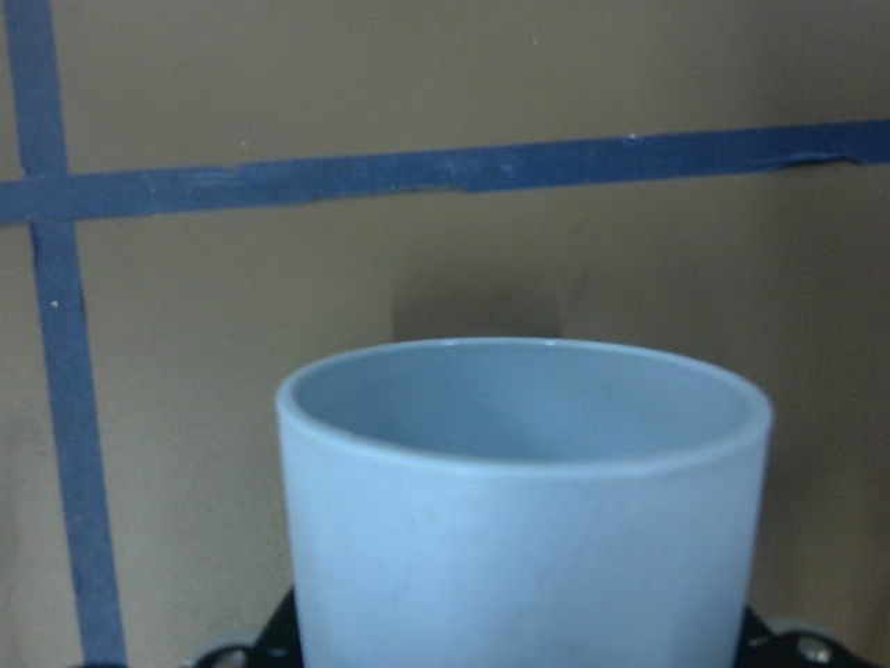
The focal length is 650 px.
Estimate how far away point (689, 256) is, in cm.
15.2
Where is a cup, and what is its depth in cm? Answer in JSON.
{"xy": [508, 501], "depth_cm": 9.2}
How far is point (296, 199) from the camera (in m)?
0.15
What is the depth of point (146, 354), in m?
0.15
